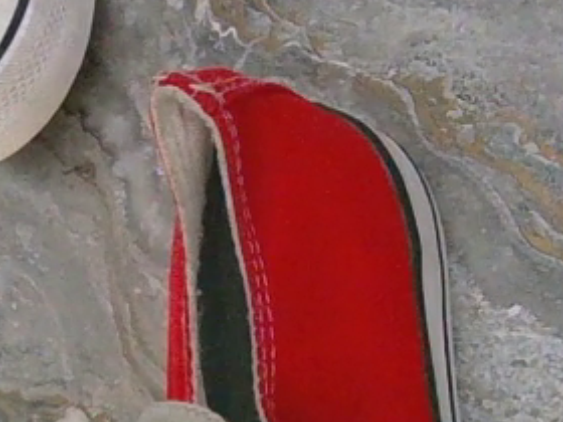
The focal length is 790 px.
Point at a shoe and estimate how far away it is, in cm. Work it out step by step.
Pixel: (312, 338)
Opposite edges: (169, 351), (446, 313)
Apparent span = sqrt((446 - 169)^2 + (351 - 313)^2) = 280 px
Actual span: about 6.7 cm
Depth = focal length * actual span / apparent span = 790 * 6.7 / 280 = 18.9 cm
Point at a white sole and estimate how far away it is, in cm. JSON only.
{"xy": [25, 87], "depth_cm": 24.4}
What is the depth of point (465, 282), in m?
0.204
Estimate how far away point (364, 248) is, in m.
0.179
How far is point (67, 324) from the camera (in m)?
0.268
